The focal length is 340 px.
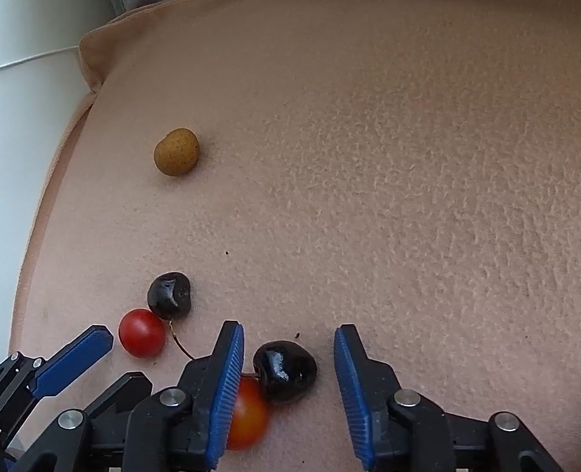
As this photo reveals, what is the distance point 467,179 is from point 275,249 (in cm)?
8.6

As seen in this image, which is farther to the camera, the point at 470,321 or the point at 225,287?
the point at 225,287

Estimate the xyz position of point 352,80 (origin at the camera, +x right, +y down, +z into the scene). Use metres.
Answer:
(0.030, -0.076, 0.154)

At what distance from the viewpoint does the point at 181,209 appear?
0.600 ft

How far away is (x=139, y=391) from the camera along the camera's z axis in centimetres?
13.4

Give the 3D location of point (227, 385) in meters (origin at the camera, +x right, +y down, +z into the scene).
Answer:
(-0.018, 0.043, 0.091)

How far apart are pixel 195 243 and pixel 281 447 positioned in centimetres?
10.8

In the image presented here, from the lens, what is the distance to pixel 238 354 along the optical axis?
0.112 metres

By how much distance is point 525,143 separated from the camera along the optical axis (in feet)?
0.364

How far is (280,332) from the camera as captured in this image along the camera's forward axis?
0.458 feet

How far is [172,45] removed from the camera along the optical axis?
0.768 ft

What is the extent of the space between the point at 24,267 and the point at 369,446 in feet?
1.114

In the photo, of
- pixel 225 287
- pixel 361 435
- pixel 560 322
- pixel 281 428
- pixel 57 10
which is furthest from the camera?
pixel 57 10

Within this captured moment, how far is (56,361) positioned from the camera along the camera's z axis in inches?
5.68

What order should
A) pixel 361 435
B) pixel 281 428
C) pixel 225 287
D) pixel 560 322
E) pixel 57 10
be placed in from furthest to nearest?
pixel 57 10 > pixel 225 287 > pixel 281 428 > pixel 560 322 > pixel 361 435

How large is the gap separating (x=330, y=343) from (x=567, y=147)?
0.417ft

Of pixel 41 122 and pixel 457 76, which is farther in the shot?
pixel 41 122

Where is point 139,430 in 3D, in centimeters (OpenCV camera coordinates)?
(-3.4, 4.4, 6.3)

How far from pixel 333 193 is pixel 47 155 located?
0.283 metres

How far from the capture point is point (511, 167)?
11.2 centimetres

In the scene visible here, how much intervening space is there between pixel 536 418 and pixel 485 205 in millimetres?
83

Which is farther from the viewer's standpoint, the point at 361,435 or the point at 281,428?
the point at 281,428

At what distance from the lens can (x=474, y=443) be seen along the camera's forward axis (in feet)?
0.195
